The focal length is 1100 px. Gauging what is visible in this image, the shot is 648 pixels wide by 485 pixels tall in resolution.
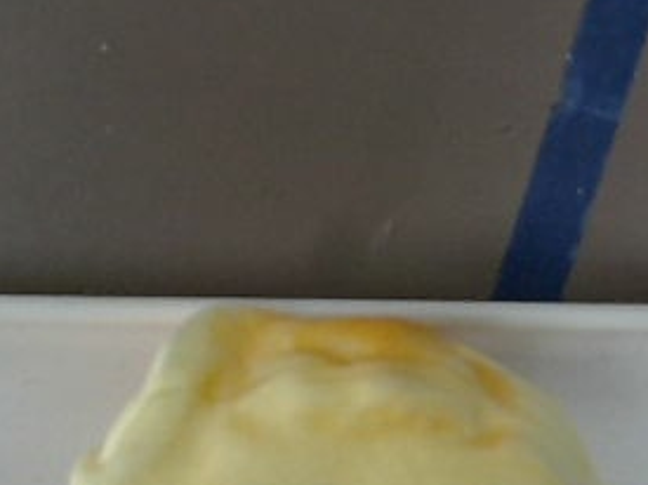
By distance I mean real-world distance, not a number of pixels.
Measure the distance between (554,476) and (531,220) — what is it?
1.77 inches

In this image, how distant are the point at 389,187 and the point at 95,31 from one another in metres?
0.047

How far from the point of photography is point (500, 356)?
0.527ft

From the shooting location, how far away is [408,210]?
159 millimetres

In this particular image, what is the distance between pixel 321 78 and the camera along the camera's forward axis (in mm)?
156

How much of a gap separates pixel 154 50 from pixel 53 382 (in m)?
0.049

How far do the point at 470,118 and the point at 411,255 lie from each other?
0.021 metres

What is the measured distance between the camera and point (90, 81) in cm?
15.2

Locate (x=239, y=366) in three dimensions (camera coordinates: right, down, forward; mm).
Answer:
(-10, 15, 129)

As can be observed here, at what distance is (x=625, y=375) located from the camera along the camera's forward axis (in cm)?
16.3

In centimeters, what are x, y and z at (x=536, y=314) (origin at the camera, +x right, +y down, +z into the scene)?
(3.0, 1.0, 16.0)

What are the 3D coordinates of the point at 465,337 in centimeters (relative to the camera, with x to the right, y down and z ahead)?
(2.0, 1.4, 15.9)

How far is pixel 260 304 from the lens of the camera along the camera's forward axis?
0.157 m

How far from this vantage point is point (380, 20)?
0.512ft

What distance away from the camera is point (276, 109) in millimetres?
156

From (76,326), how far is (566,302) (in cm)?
7.1

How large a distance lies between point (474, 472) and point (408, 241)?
0.144ft

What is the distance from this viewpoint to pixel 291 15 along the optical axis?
0.507 ft
